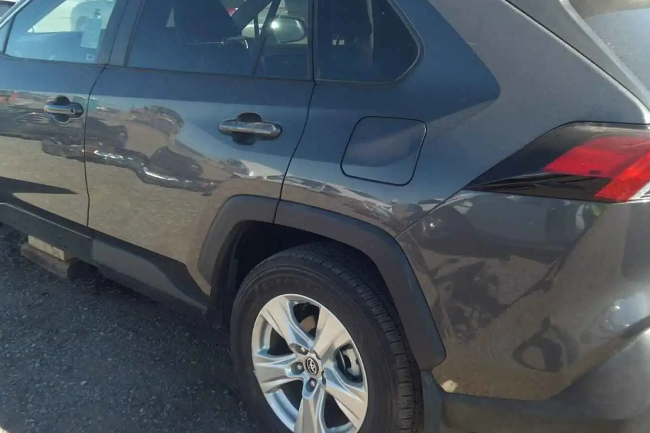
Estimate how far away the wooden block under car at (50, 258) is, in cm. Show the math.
Opposite edges: (24, 242), (84, 276)
Physical span: about 38.6 cm
Span in the image = sqrt((84 - 24)^2 + (276 - 242)^2) = 69 px
Focal length: about 660 px
Distance from the camera = focal length * physical span / span in the image = 660 * 38.6 / 69 = 369.2 cm
